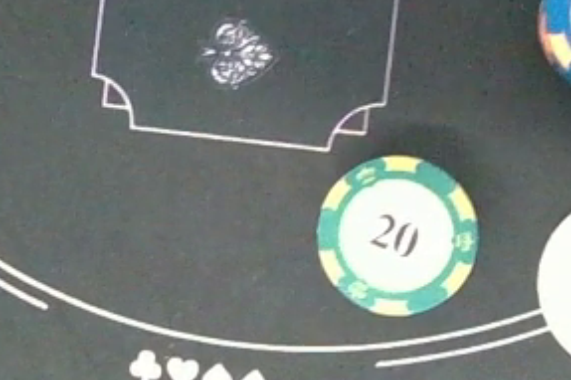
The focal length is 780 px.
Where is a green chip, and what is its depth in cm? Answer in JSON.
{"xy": [398, 233], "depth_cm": 19.5}
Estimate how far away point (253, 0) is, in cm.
22.2
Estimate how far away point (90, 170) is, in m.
0.231
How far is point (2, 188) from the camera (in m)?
0.237
